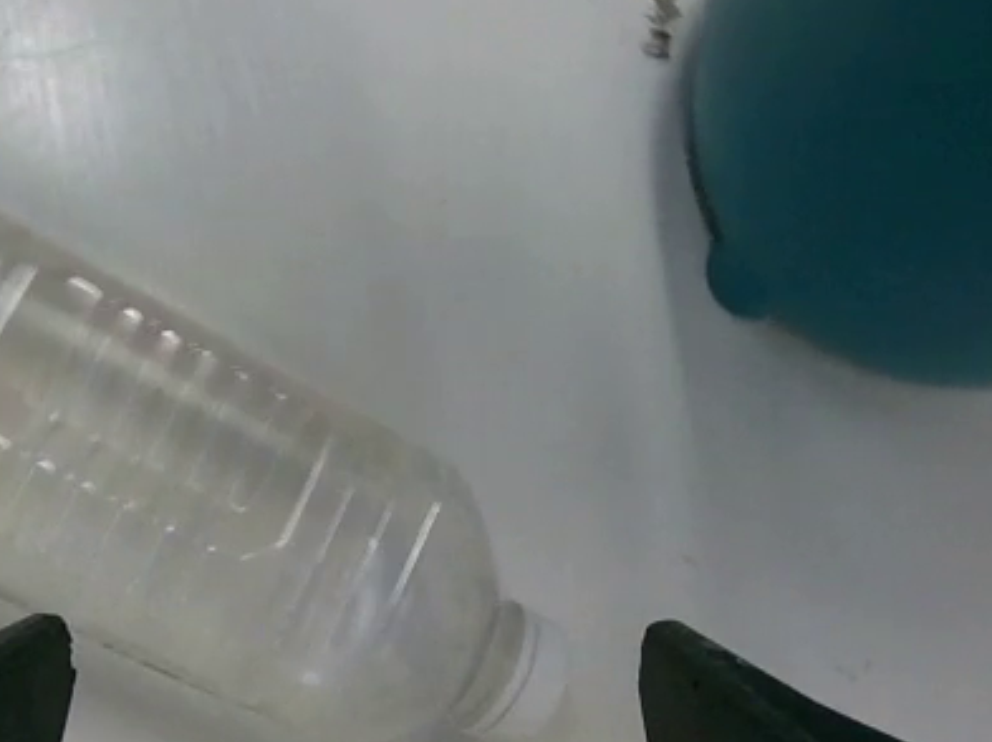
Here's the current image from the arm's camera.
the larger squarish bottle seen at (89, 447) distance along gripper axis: 7.8cm
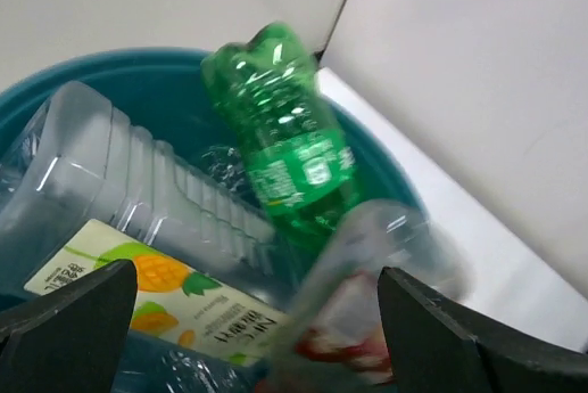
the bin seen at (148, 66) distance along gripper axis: 15.9cm
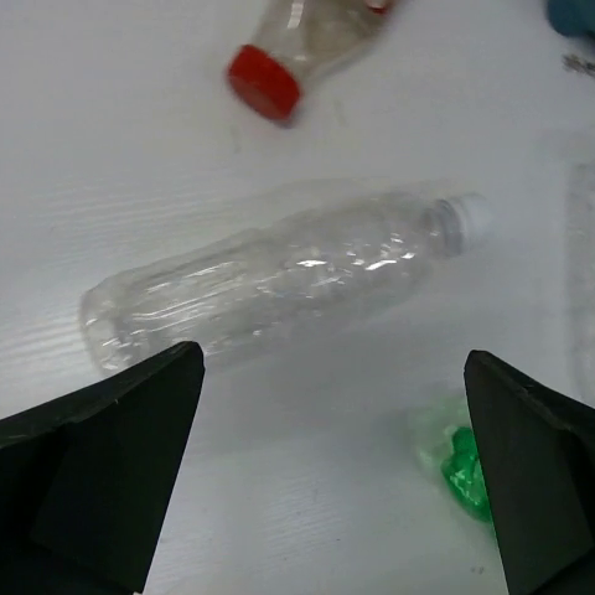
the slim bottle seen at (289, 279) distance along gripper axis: 10.7cm
